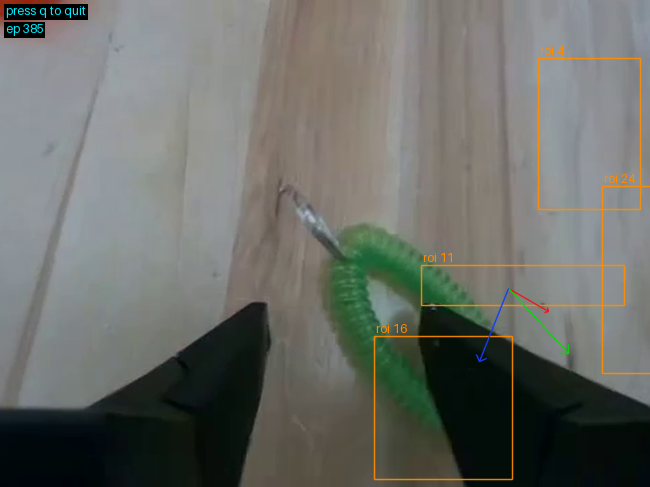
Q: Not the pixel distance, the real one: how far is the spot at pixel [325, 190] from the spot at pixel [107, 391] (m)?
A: 0.071
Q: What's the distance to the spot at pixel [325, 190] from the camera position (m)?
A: 0.116
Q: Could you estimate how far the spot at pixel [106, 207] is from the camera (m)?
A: 0.105
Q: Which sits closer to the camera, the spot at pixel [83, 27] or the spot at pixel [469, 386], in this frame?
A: spot at pixel [469, 386]
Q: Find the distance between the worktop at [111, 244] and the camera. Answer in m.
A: 0.103
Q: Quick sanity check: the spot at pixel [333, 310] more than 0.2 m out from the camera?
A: No
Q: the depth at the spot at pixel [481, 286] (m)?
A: 0.117
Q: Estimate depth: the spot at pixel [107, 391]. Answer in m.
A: 0.096
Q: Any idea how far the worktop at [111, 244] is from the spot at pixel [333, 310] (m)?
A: 0.056
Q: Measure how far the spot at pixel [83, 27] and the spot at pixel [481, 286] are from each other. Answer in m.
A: 0.127
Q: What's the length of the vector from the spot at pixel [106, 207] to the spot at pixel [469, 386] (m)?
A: 0.091
